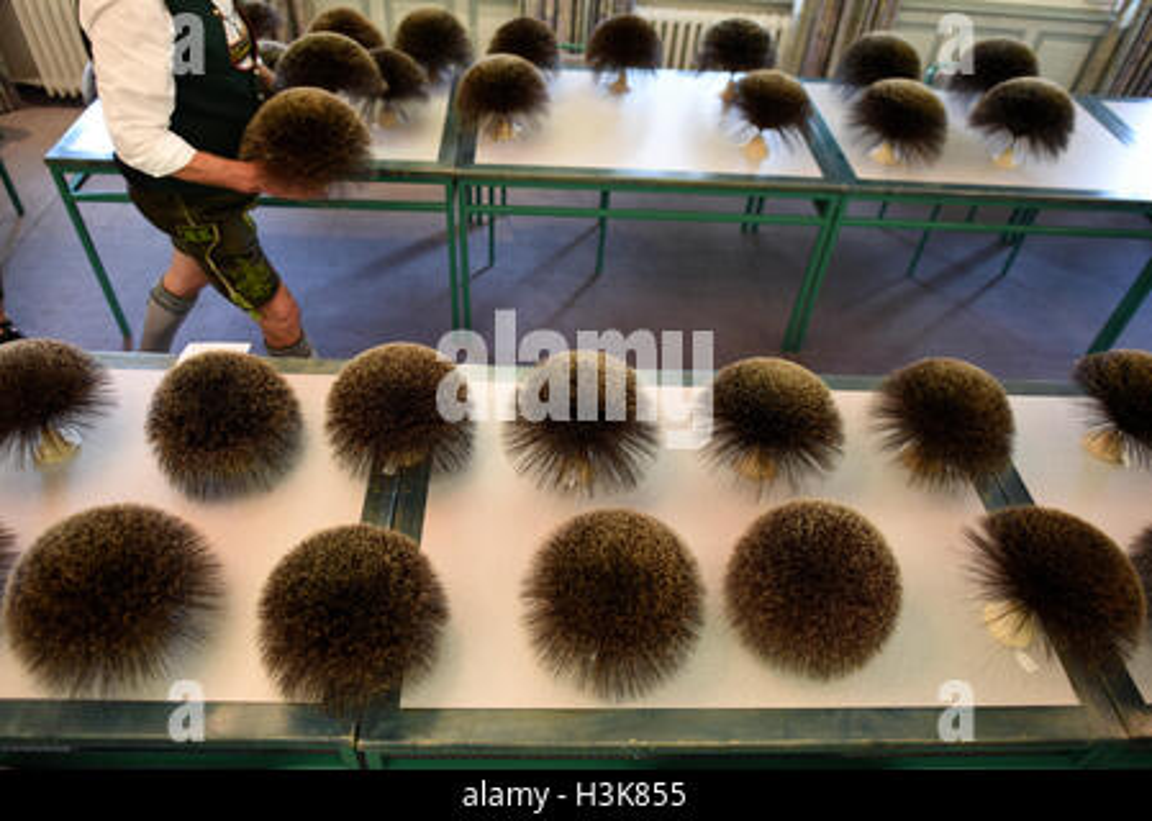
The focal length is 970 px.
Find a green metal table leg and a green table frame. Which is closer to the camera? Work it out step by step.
Green metal table leg: at (93, 257), depth ~ 294.3 cm
Green table frame: at (753, 729), depth ~ 164.9 cm
Compare the depths: 164.9 < 294.3
Closer to the camera: green table frame
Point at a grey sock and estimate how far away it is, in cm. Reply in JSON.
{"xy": [162, 319], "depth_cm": 274.1}
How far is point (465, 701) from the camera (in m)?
1.653
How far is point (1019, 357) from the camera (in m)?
3.603
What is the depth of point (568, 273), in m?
3.827
